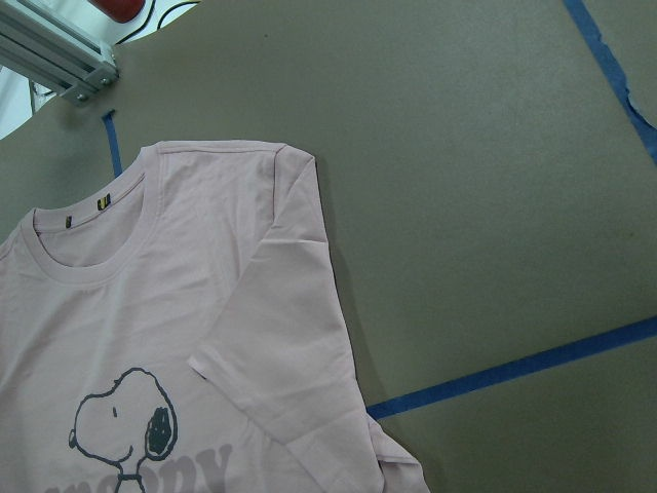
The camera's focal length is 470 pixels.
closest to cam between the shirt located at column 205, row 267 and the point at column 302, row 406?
point at column 302, row 406
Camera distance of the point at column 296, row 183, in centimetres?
37.7
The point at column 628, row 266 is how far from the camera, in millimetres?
277
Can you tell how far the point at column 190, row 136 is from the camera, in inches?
17.0
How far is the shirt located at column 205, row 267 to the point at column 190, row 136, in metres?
0.125
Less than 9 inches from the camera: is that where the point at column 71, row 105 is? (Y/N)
N
